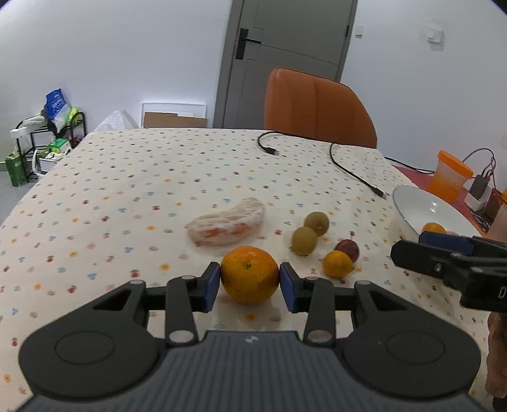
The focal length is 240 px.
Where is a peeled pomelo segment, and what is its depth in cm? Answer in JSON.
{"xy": [227, 225], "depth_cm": 20.4}
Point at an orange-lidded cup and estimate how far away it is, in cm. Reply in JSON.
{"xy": [452, 175], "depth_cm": 37.0}
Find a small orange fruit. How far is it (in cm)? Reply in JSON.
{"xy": [337, 264], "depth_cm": 19.1}
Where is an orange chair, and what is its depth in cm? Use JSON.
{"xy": [317, 107], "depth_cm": 66.6}
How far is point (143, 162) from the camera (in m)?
0.313
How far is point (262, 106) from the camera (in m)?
1.578
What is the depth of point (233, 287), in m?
0.142
